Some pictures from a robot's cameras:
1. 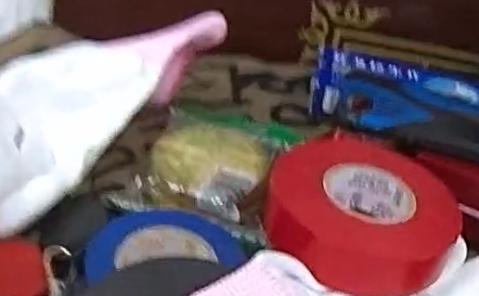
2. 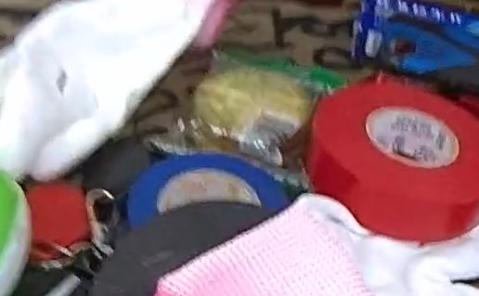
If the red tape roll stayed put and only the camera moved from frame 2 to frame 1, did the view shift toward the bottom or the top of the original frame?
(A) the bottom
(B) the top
B
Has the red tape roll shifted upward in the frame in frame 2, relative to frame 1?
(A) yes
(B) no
A
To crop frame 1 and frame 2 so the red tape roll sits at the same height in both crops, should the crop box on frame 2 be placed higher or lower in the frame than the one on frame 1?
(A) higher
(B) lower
A
